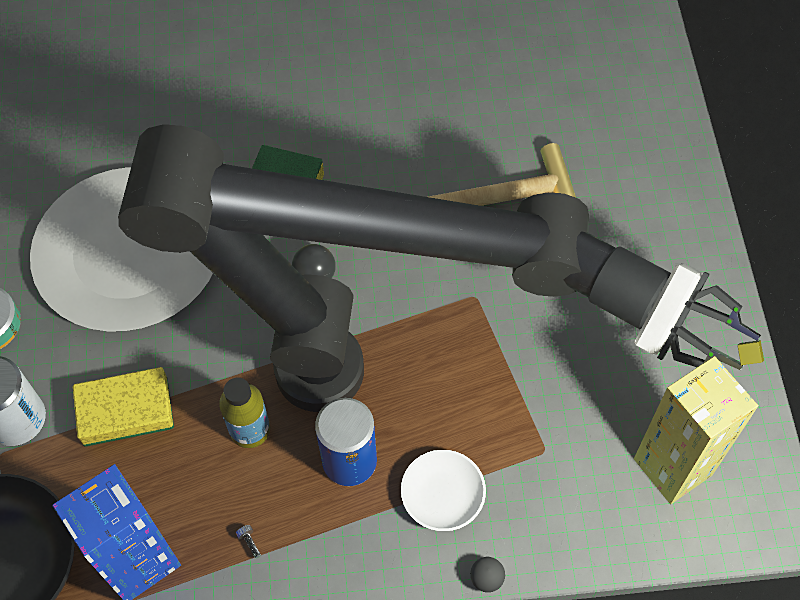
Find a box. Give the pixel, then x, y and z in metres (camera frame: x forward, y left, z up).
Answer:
(116, 534), at (1.187, 0.285, -0.236)

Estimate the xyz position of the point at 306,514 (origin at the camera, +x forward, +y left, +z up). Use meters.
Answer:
(1.397, 0.111, -0.254)

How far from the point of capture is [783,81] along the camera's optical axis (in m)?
2.669

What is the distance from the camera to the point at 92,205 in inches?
62.75

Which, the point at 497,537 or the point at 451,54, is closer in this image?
the point at 497,537

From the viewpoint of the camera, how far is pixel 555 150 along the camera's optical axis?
1606mm

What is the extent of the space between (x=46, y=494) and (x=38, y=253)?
0.347m

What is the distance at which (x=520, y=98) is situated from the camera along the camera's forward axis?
1681 millimetres

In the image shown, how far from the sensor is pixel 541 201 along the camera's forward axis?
4.486ft

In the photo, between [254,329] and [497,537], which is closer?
[497,537]

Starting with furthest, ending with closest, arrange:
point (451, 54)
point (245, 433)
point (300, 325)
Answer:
point (451, 54), point (245, 433), point (300, 325)

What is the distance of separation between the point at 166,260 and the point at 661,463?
685 mm

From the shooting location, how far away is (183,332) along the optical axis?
4.962 ft

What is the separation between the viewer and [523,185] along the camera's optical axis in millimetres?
1581

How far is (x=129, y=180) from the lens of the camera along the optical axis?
1.117 meters

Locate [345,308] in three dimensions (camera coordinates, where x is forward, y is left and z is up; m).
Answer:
(1.359, 0.063, -0.010)

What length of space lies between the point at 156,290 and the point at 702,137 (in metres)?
0.777

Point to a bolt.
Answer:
[245, 535]

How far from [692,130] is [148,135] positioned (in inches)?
33.05
